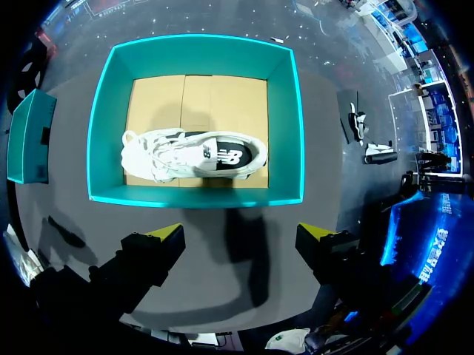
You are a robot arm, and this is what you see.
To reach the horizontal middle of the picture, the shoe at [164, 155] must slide right.
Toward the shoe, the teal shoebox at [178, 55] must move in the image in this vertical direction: down.
